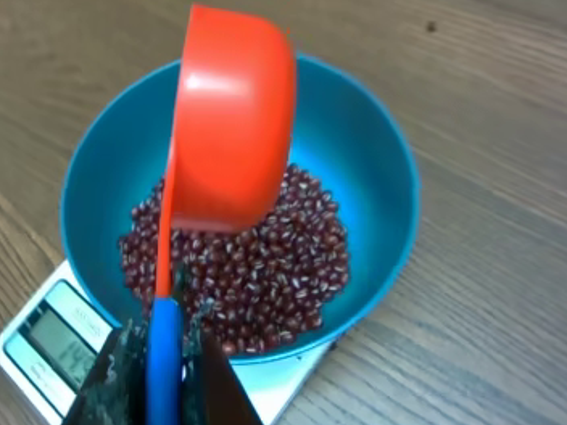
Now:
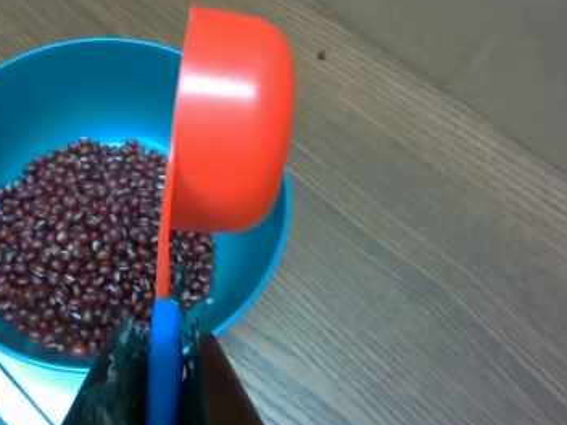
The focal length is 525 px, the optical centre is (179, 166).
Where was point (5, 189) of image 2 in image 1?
[139, 207]
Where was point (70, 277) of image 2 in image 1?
[210, 280]
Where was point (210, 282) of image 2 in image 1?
[347, 272]
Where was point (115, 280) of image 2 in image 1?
[253, 279]
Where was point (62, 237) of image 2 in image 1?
[196, 244]
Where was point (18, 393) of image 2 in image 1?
hidden
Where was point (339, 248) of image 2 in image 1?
[483, 223]
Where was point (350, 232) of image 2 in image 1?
[493, 205]
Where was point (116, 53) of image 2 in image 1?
hidden
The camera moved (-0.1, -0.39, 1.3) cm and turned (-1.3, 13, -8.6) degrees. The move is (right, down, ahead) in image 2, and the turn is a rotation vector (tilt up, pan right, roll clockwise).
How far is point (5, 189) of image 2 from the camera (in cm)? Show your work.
Same point in image 1: (139, 207)
Lens distortion: small
Without the rotation = (139, 207) rotated by (1.3, -13, 8.6) degrees = (10, 181)
Shift in y = 181 - 189 = -8 px, too small to triangulate
Estimated depth ≈ 28.9 cm
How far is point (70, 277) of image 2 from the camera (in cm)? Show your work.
Same point in image 1: (210, 280)
Lens distortion: small
Without the rotation = (210, 280) rotated by (1.3, -13, 8.6) degrees = (74, 264)
Shift in y = 264 - 277 = -13 px
Pixels from centre = 264 - 166 = 98 px
Depth = (focal length · move down - pixels from centre · move ahead) / shift = (525 · (-0.39) - 98 · 1.3) / (-13) = (-204.75 - 127.4) / (-13) = -332.15 / (-13) = 25.5 cm
